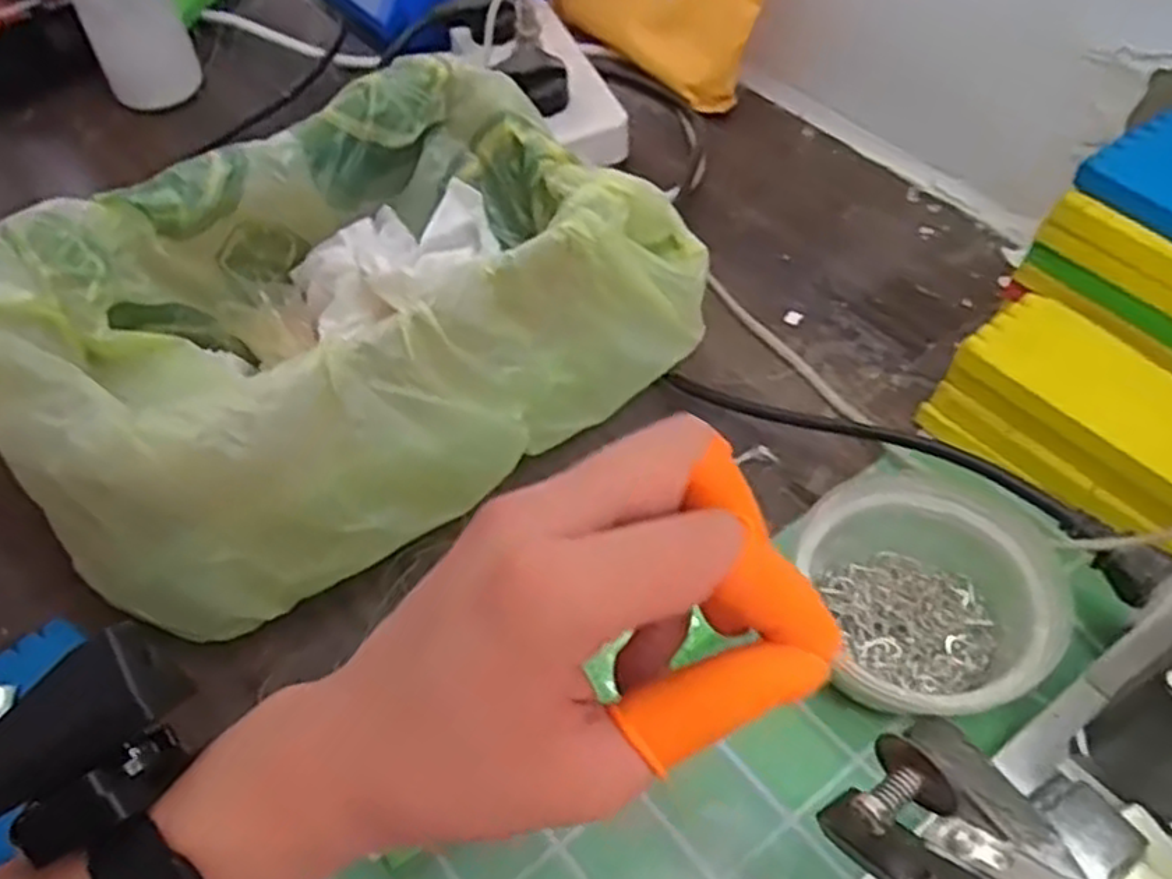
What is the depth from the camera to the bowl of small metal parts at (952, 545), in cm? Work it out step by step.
Edges: (792, 557), (1088, 557)
Real span across the line of sight ≈ 12.0 cm
Span in pixels = 1088 - 792 = 296 px
Focal length ≈ 890 px
Depth = focal length * real span / span in pixels = 890 * 12.0 / 296 = 36.1 cm
